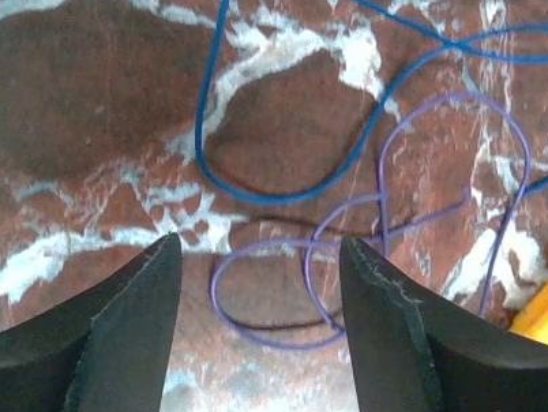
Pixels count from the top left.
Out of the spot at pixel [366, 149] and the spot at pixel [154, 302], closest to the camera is the spot at pixel [154, 302].
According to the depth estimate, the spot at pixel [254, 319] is 19.1cm from the camera.
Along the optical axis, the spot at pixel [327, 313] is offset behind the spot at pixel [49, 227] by 3.0cm.
